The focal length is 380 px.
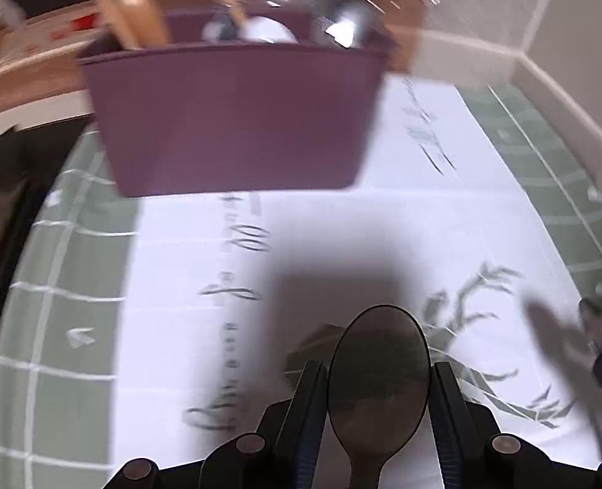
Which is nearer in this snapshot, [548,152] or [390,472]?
[390,472]

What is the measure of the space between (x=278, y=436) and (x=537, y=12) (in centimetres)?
49.7

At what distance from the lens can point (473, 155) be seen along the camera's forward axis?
0.305 m

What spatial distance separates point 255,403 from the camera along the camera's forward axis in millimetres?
169

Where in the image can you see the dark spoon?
(378, 367)

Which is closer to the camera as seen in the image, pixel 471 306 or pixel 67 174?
pixel 471 306

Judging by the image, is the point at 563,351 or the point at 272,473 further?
the point at 563,351

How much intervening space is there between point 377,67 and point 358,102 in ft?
0.082

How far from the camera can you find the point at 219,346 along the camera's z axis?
0.187 metres

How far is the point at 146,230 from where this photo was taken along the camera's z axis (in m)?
0.233

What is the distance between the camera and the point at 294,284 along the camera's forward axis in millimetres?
212

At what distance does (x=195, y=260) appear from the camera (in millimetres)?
220

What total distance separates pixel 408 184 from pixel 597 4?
0.967ft

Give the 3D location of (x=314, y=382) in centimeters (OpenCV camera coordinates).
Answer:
(0.3, 4.2, 11.2)

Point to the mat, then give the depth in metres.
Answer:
(177, 349), 0.185 metres

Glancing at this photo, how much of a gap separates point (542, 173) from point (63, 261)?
38.6 cm

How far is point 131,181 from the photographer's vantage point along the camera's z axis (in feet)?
0.783

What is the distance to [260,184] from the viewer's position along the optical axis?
25.2 centimetres

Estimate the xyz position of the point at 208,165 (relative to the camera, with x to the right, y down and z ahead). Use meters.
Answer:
(-0.060, -0.050, 0.236)
